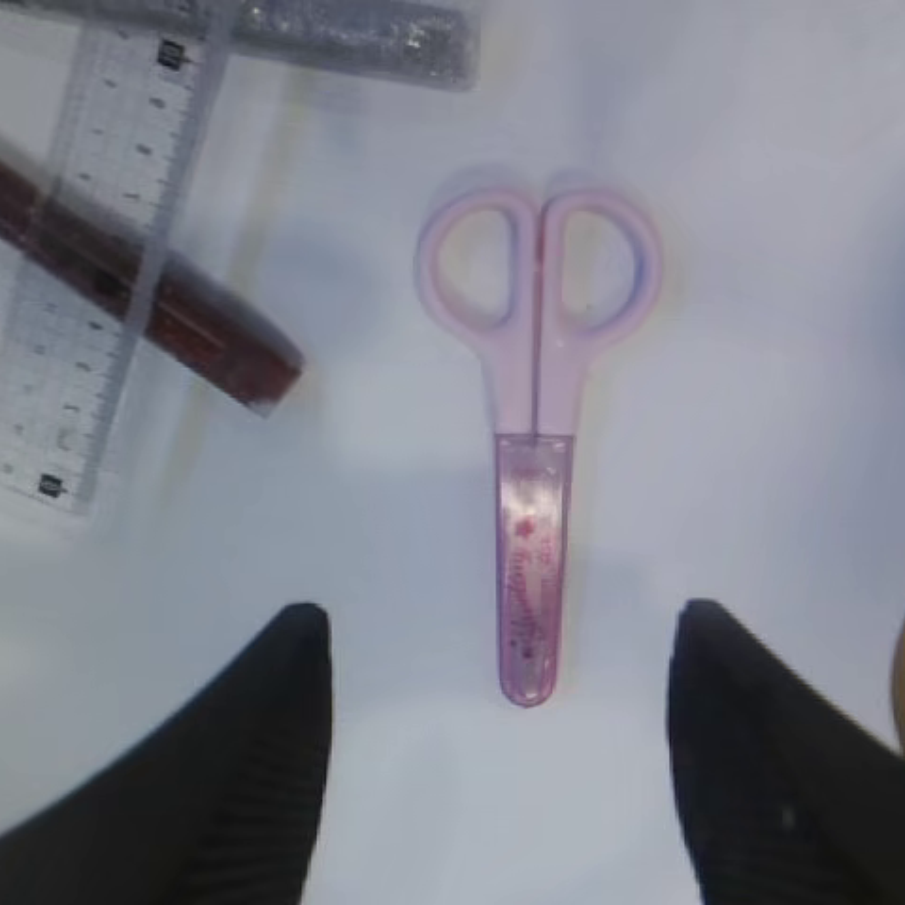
(1) What left-right and up-down translation of the end effector aligns it with the red glue pen, leaving depth alone in centimeters?
Solution: left 9.3 centimetres, up 3.2 centimetres
(2) The pink scissors: nearer than 20 centimetres to the end effector's fingertips?
Solution: yes
(3) How much approach distance remains between the fingertips and the red glue pen in centimeters?
Solution: about 10.8 centimetres
